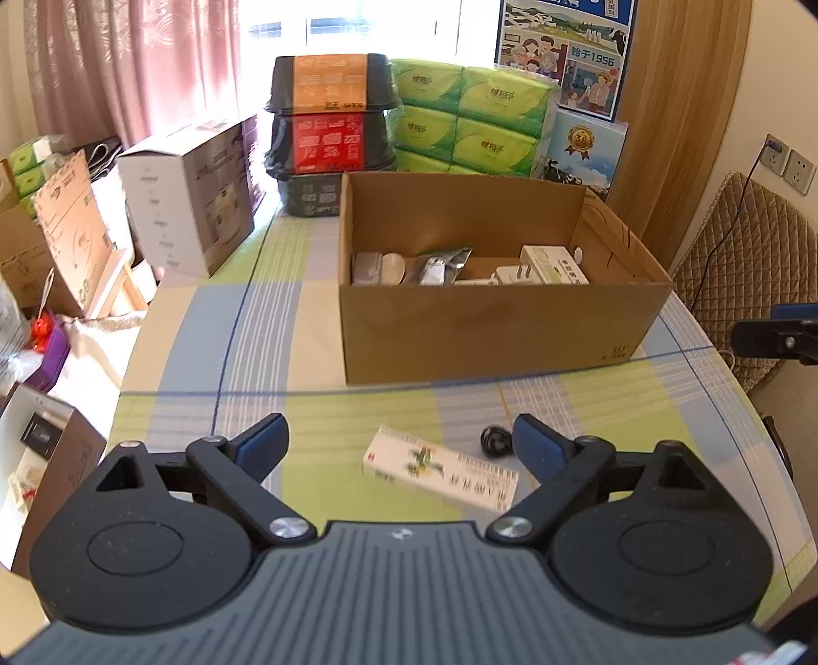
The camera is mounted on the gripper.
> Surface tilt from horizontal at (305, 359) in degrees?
0°.
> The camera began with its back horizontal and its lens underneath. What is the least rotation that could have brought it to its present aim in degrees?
43°.
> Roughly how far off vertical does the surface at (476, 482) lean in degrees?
88°.
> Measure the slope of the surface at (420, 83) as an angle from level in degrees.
89°.
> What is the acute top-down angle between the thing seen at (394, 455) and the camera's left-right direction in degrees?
20°.
